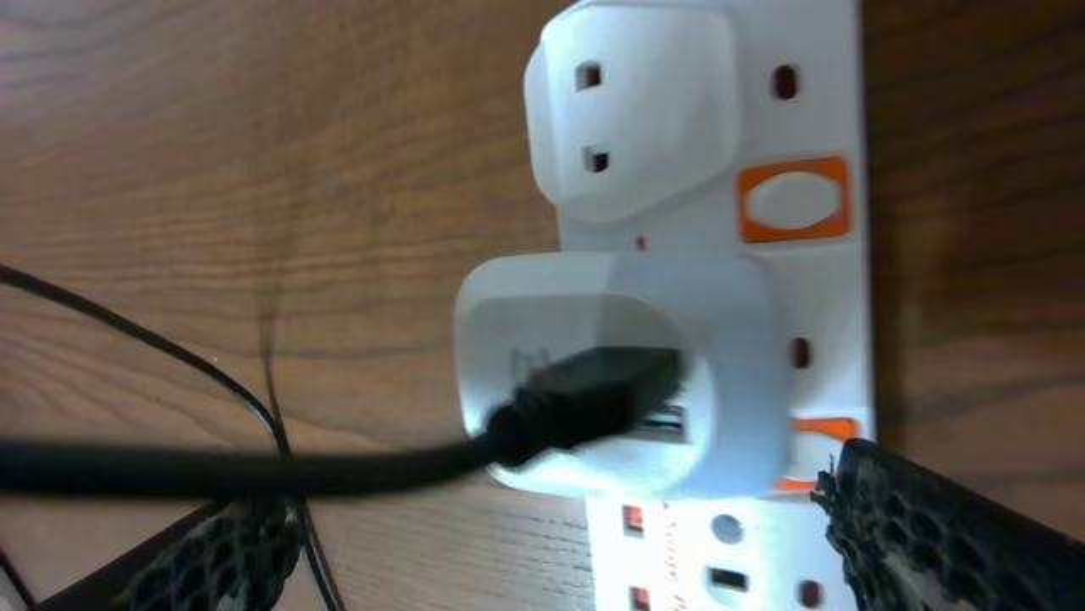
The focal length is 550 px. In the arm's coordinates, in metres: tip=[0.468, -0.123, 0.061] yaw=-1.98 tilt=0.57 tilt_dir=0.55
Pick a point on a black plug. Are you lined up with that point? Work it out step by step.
Black plug: pixel (582, 401)
Going straight down, the gripper lands at: (569, 475)
Gap right in the image ~ 0.016 m
Gap up in the image ~ 0.026 m
Image right, in the arm's axes = (cos(yaw), sin(yaw)) = (cos(-1.98), sin(-1.98)) = (-0.398, -0.917)
Image up, in the arm's axes = (-sin(yaw), cos(yaw)) = (0.917, -0.398)
Move = gap right * image right + gap up * image up = 0.016 * (-0.398, -0.917) + 0.026 * (0.917, -0.398) = (0.017, -0.025) m
New position = tip + move = (0.468, -0.123) + (0.017, -0.025) = (0.485, -0.148) m
Distance to move = sqrt(0.017**2 + (-0.025)**2) = 0.030 m
Lined up (within 0.02 m)? 0.030 >= 0.02, so no
